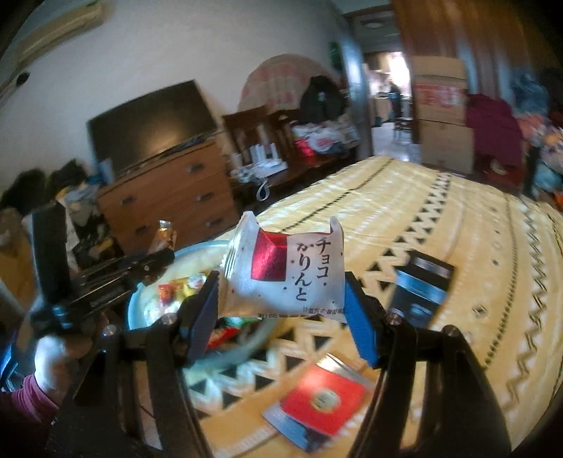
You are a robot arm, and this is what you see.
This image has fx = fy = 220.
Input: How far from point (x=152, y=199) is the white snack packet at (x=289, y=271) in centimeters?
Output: 120.1 cm
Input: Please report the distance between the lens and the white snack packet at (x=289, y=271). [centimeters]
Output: 11.2 cm
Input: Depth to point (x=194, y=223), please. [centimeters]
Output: 127.9 cm
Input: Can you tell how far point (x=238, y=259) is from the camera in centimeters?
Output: 11.8 cm
